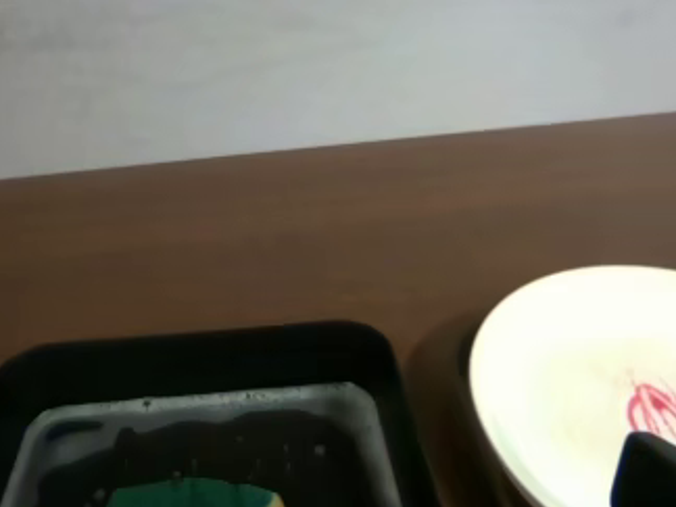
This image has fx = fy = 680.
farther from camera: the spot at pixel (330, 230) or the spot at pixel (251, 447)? spot at pixel (330, 230)
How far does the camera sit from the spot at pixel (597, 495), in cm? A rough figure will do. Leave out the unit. 30
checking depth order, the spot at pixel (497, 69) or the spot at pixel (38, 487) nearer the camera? spot at pixel (38, 487)
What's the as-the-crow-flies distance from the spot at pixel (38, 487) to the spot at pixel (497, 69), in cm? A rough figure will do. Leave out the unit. 52
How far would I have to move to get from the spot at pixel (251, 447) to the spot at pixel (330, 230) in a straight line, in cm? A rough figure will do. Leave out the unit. 22
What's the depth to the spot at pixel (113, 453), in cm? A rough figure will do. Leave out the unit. 32
